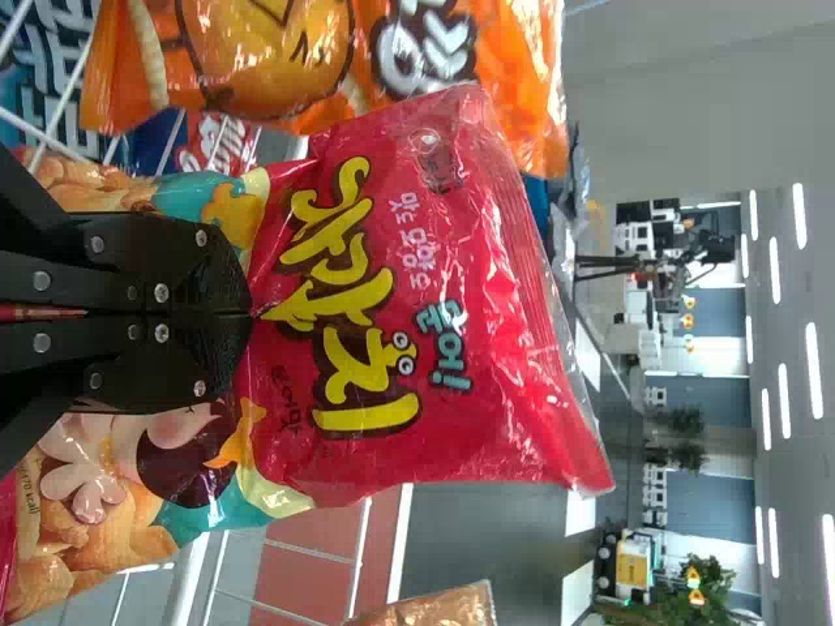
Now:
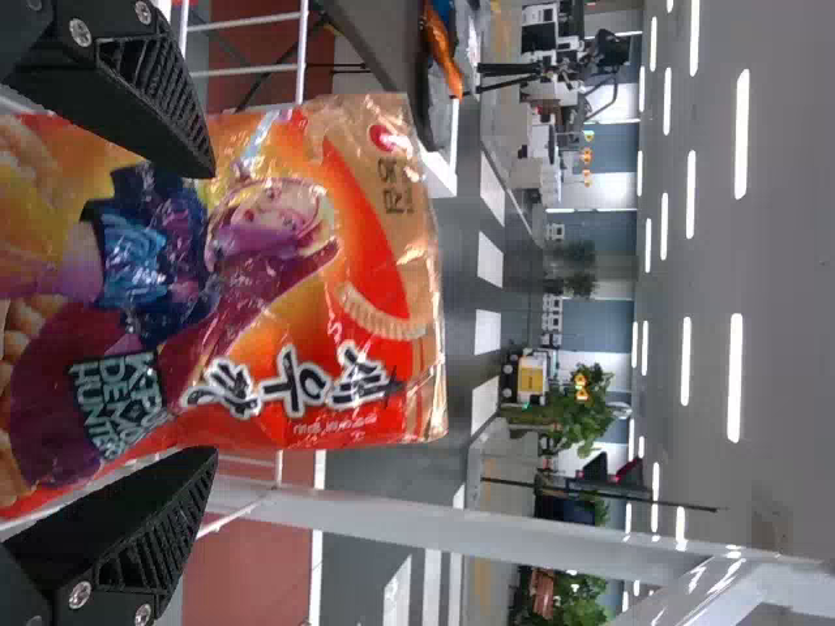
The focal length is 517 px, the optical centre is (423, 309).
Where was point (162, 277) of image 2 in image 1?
out of view
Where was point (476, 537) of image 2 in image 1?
out of view
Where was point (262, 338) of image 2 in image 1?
out of view
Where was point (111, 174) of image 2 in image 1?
out of view
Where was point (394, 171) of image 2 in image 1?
moved
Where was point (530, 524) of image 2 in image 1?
out of view
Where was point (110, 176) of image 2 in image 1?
out of view
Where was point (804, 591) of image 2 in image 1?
out of view
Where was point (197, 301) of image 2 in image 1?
out of view
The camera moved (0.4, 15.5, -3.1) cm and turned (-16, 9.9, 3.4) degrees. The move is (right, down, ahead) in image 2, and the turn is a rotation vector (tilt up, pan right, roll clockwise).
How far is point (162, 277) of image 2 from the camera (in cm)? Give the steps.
Match in image 1: out of view, so can't triangulate
Depth ≈ 19.6 cm
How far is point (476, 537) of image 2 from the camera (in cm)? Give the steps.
Match in image 1: out of view, so can't triangulate
Depth ≈ 21.8 cm
